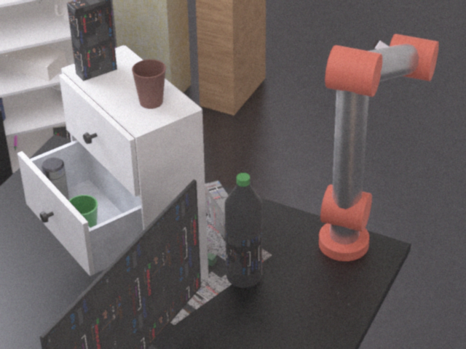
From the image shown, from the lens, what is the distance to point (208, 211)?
9.087ft

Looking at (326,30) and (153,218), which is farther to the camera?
(326,30)

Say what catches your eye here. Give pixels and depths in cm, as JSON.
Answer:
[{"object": "box", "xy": [92, 38], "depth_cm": 233.3}]

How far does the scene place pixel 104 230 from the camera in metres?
2.32

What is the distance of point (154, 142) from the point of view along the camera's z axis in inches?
88.89

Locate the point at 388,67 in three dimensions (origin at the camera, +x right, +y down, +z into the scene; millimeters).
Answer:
(349, -240, 2383)

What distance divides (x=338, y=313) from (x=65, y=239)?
0.66 meters

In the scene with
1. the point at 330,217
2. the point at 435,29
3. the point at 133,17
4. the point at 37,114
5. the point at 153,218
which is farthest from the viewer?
the point at 435,29

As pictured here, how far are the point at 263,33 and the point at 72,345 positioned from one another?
2.95 meters

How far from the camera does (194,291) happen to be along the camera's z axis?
7.974ft

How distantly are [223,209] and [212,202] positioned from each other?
0.205 feet

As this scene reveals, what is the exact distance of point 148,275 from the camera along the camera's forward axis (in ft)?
7.21

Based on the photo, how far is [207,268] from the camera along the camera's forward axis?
259.1 centimetres

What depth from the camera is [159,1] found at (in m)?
4.47

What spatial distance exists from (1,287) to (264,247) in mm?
660

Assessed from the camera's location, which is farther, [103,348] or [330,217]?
[330,217]

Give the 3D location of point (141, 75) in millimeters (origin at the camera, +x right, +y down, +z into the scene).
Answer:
(-198, -216, 2300)

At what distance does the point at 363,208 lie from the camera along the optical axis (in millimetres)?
2553
